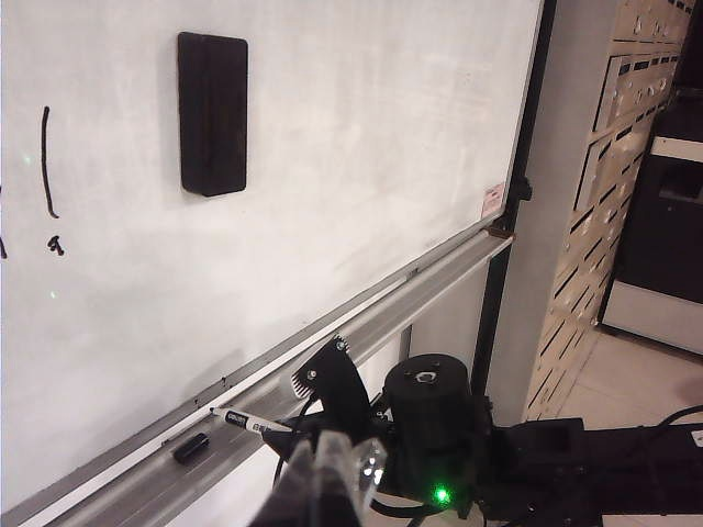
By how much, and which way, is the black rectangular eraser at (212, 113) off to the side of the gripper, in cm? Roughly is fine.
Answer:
Estimate: 11 cm to the left.
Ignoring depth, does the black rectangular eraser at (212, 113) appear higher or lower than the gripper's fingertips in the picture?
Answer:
The black rectangular eraser at (212, 113) is higher in the picture.
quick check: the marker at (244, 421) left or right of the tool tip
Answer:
I'd say left.
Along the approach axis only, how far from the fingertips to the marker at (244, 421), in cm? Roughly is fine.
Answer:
Approx. 30 cm.
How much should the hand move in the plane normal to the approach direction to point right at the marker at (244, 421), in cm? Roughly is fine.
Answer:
It's 11 cm to the left and 30 cm down.
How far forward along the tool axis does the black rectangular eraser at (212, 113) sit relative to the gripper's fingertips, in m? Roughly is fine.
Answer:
0.34 m along the approach axis.
